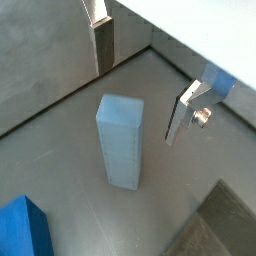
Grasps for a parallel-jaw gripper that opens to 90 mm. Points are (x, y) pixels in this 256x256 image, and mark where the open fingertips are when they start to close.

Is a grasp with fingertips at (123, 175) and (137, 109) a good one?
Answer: Yes

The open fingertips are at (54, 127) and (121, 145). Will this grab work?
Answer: No

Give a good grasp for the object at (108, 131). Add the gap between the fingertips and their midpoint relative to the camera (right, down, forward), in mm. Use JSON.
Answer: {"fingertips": [[90, 172], [148, 109]], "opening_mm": 85, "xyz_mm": [-2, 7, 166]}

